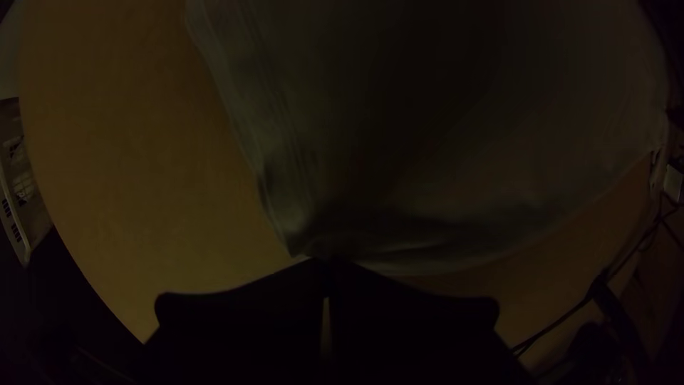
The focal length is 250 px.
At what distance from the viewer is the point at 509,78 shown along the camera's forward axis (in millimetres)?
87

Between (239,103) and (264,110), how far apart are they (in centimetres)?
1.3

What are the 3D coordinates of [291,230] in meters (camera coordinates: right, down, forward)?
(-0.017, 0.017, 0.119)

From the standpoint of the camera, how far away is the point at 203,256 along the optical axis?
140mm

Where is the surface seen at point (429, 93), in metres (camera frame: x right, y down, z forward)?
(0.046, -0.045, 0.096)

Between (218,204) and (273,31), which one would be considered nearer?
(273,31)

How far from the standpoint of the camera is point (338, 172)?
0.113 meters

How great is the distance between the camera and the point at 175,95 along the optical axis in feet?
0.331

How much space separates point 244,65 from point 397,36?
0.068 meters

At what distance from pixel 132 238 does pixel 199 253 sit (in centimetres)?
6.5

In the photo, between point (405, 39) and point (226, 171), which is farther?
point (226, 171)

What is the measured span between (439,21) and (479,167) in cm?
7.4

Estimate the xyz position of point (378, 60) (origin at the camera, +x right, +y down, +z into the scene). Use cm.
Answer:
(2.2, -5.7, 9.1)

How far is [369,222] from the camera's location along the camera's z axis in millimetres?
111

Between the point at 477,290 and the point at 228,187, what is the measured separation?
174 mm

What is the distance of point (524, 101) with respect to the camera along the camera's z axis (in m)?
0.090

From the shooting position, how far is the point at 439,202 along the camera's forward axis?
4.54 inches

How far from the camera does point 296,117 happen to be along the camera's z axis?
104 millimetres

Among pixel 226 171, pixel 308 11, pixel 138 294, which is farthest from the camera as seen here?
pixel 138 294

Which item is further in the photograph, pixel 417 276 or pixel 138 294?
pixel 138 294

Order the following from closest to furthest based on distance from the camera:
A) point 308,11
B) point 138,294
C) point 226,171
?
point 308,11 → point 226,171 → point 138,294

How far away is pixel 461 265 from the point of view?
0.391 feet

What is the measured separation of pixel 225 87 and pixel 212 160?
1.47 inches
